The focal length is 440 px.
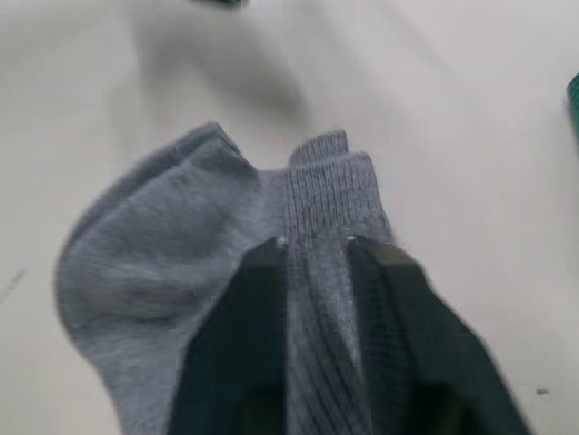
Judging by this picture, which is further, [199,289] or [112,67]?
[112,67]

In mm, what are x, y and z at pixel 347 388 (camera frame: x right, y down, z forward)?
(13, 38, 99)

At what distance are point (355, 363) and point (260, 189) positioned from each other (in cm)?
5.7

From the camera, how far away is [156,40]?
23.1 centimetres

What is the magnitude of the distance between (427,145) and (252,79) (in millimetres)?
87

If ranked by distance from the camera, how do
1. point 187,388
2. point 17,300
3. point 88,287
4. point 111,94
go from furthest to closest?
point 111,94 > point 17,300 > point 88,287 > point 187,388

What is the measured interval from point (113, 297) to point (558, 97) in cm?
18.4

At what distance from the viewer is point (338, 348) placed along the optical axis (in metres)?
0.10

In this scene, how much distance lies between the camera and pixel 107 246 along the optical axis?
0.11 m

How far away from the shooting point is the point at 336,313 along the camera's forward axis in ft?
0.36

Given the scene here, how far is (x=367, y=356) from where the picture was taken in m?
0.08

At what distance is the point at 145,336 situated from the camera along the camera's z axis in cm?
11.3

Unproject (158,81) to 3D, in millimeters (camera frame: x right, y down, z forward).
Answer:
(-66, -68, 214)

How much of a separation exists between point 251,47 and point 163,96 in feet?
0.17

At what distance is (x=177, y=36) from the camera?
23.1 centimetres

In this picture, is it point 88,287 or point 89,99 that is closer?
point 88,287

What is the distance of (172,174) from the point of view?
0.395 ft

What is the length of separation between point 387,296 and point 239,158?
76 mm

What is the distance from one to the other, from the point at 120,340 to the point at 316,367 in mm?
51

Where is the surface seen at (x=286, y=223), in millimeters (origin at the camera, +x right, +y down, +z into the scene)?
(-1, 2, 123)

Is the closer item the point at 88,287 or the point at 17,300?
the point at 88,287

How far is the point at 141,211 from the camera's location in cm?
11.6

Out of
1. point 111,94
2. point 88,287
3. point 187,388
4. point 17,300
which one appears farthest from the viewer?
point 111,94
